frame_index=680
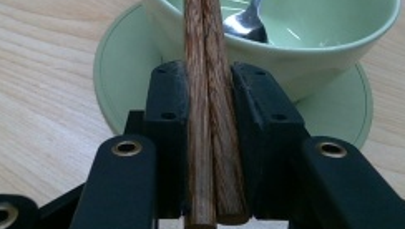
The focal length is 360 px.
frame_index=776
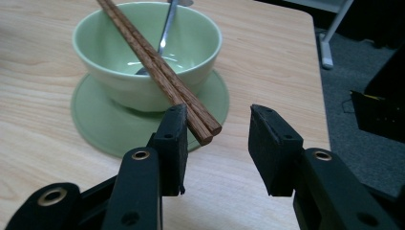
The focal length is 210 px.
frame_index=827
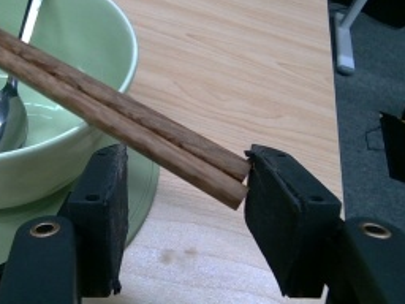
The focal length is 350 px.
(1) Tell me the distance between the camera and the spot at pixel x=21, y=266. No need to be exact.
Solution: The camera sees the spot at pixel x=21, y=266 at a depth of 5cm.
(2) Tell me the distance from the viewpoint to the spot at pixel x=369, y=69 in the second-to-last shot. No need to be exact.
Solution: The distance from the camera to the spot at pixel x=369, y=69 in the second-to-last shot is 148cm.
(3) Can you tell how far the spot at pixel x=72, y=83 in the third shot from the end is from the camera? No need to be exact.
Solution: The distance from the camera to the spot at pixel x=72, y=83 in the third shot from the end is 19cm.
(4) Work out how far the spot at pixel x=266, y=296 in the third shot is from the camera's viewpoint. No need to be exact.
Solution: The range from the camera to the spot at pixel x=266, y=296 in the third shot is 16cm.
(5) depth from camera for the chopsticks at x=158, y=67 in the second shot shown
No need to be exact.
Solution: The range from the camera to the chopsticks at x=158, y=67 in the second shot shown is 14cm.
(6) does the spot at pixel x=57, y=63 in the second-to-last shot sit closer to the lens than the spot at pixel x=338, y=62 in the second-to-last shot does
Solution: yes
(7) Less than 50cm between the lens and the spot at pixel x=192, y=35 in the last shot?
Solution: yes
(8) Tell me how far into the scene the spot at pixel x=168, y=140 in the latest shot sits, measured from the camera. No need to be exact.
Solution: The spot at pixel x=168, y=140 in the latest shot sits 9cm from the camera.
